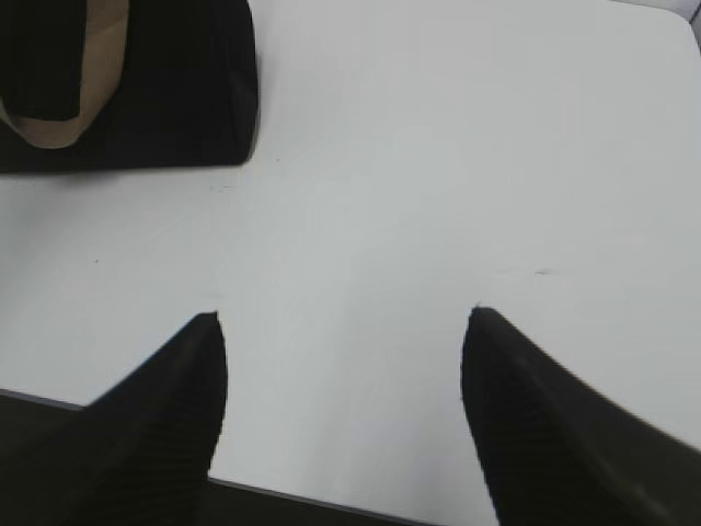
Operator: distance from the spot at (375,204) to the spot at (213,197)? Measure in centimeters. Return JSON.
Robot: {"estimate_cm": 12.2}
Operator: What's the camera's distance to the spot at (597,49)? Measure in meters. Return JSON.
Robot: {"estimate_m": 0.505}
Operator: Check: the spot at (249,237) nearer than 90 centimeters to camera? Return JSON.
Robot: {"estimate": true}
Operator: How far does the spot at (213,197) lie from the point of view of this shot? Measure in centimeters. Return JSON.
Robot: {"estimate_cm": 40.6}
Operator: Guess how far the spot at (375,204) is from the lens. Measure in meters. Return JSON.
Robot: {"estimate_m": 0.403}
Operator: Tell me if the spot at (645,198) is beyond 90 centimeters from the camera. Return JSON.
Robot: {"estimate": false}
